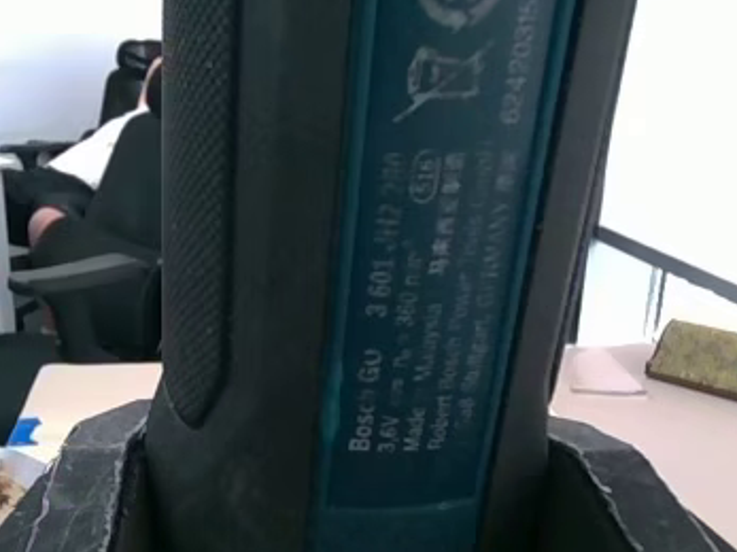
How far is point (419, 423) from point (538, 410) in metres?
0.012

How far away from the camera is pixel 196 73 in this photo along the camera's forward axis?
0.202ft

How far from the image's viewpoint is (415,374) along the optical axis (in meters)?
0.063

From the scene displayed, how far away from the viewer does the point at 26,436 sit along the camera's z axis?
0.543 m

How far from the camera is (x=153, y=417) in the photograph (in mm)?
74

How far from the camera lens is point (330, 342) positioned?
62mm

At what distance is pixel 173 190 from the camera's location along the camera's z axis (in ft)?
0.212

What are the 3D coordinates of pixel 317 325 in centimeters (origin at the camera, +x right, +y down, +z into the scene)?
(-0.4, 0.4, 6.1)

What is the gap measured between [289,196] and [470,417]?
22mm

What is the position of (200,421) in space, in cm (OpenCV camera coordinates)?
(-1.4, 1.2, 6.7)

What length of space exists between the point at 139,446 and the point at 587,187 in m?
0.045

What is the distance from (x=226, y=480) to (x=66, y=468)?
0.015m

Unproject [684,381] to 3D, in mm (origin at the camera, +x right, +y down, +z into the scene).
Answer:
(241, 82, 665)

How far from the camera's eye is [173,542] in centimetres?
7.2

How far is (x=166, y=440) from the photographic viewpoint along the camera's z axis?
0.234ft

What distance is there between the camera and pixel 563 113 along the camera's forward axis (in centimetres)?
6.3
